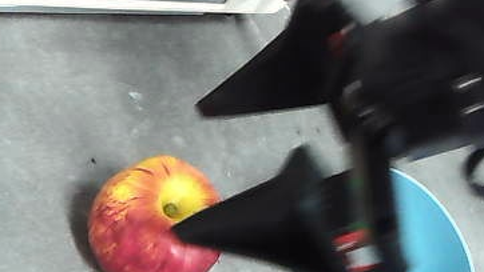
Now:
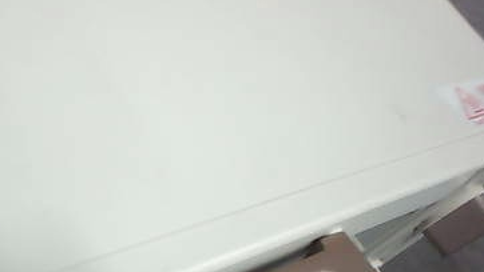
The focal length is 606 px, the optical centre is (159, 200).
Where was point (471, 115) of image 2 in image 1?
out of view
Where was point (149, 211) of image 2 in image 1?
out of view
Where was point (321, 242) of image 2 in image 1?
out of view
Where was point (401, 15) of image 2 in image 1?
out of view
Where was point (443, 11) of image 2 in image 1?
out of view
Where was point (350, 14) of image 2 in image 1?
out of view
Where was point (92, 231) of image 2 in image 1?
out of view
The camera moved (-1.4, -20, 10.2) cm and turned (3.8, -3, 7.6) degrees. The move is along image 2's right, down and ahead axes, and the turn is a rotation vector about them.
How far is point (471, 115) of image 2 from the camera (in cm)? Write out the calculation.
In image 1: out of view, so can't triangulate
Estimated depth ≈ 24.3 cm
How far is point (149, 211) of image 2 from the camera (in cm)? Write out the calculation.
In image 1: out of view, so can't triangulate
Estimated depth ≈ 15.9 cm
